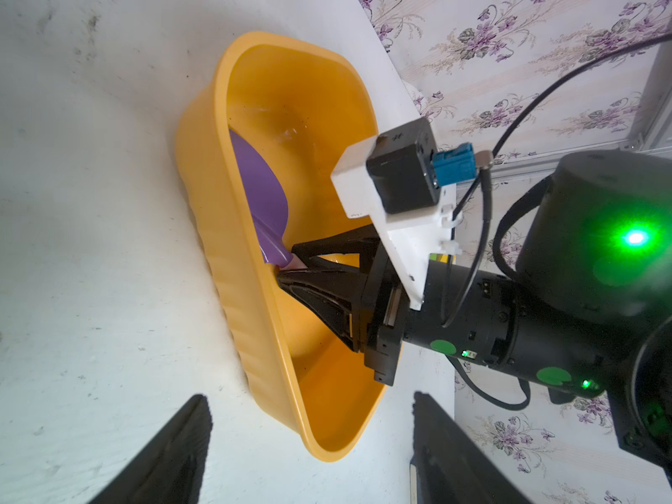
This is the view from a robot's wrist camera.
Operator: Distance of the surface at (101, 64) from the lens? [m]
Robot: Approximately 0.134 m.
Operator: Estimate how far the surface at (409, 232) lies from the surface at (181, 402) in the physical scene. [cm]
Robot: Approximately 16.1 cm.
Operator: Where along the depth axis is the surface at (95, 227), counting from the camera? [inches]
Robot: The surface at (95, 227) sits about 5.2 in away.
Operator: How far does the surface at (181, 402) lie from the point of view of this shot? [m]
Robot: The depth is 0.165 m.
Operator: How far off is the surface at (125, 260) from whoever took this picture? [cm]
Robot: The surface at (125, 260) sits about 14.1 cm away.
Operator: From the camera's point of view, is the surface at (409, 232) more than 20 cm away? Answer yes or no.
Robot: No.
